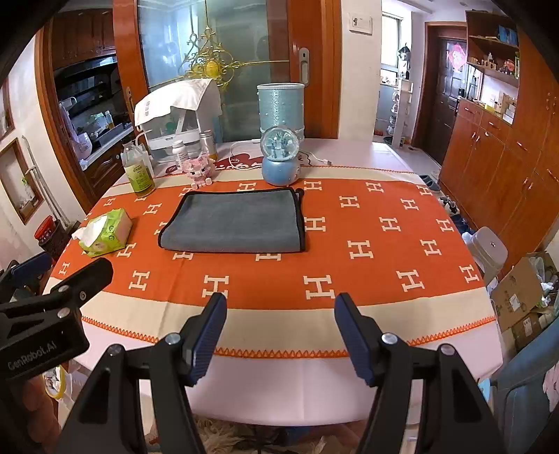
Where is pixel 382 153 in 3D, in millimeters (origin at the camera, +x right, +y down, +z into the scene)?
(387, -331, 700)

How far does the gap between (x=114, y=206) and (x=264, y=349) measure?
2.158 feet

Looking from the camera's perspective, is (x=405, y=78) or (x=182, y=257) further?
(x=405, y=78)

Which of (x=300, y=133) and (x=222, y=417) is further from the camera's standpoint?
(x=300, y=133)

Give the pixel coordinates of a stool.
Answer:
(489,247)

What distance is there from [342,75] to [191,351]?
887 mm

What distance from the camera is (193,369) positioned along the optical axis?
0.070 m

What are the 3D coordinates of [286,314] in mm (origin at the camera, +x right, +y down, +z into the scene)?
(10, 113, 314)

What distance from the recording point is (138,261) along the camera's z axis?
0.393m

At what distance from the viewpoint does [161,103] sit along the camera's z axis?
0.536 m

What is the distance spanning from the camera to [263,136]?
1.576 ft

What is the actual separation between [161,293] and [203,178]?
0.352 meters

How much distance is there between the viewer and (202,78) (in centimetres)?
57.8

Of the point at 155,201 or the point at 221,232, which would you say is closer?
the point at 221,232

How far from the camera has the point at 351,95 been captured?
65.6cm

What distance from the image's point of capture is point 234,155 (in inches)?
27.79

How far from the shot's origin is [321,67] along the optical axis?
1.934 feet

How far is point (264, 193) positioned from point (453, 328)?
1.640ft
